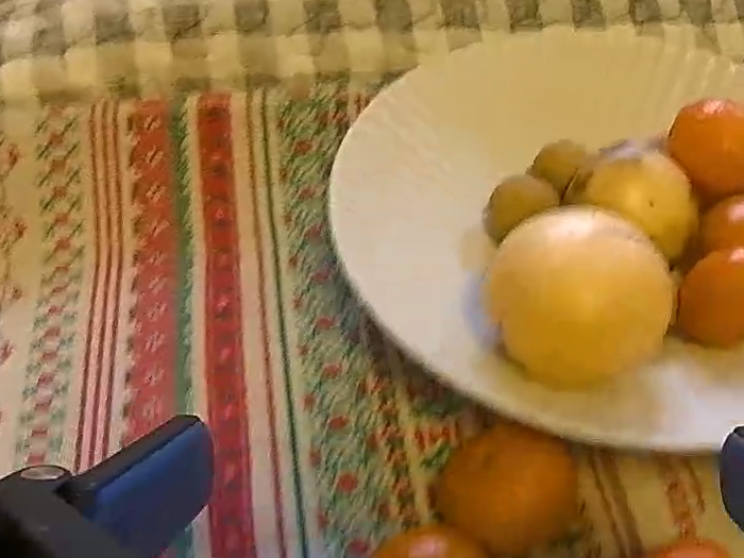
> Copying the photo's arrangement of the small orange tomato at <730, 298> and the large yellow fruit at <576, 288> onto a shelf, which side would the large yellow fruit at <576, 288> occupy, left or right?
left
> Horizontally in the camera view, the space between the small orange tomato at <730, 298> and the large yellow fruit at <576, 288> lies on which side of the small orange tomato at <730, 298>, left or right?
left
